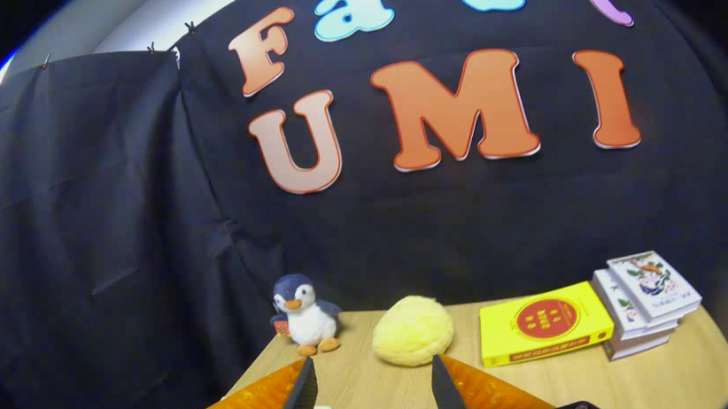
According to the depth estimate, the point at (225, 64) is 85 centimetres from the camera.
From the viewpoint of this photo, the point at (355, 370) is 50 centimetres away.
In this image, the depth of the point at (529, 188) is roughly 60 centimetres.
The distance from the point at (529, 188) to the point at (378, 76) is 47 centimetres.
